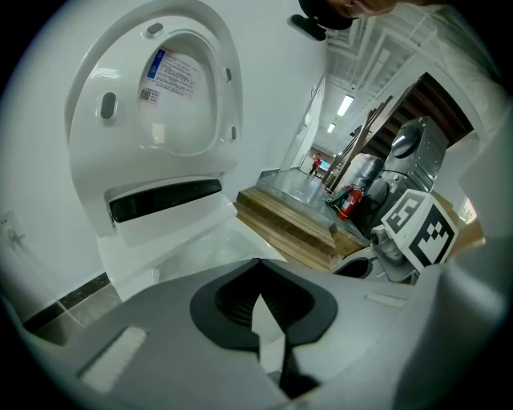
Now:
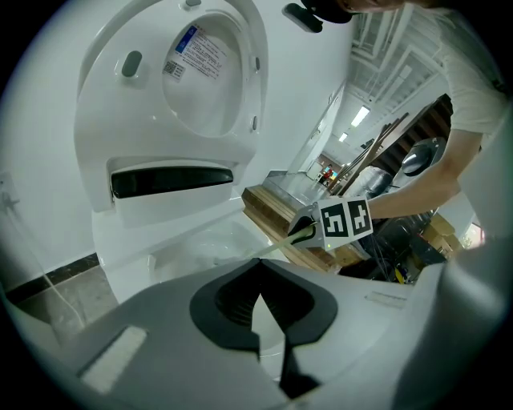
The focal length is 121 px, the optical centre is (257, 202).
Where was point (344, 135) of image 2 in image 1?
[331, 126]
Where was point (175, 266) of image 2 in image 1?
[178, 275]
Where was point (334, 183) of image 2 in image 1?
[328, 174]
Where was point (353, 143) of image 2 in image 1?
[342, 132]
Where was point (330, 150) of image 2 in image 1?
[320, 142]
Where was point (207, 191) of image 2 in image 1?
[197, 203]
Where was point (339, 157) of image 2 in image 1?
[330, 148]
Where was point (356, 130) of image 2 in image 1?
[343, 119]
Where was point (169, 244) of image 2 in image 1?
[169, 256]
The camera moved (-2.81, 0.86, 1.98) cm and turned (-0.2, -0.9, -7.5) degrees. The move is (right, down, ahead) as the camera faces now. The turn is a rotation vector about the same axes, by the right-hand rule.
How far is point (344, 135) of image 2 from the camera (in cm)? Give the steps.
Match in image 1: (331, 126)
Lens distortion: too large to triangulate
Depth by eye: about 307.5 cm
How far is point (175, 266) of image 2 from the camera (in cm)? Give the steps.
Match in image 1: (178, 275)
Lens distortion: too large to triangulate
Depth by eye: about 27.8 cm
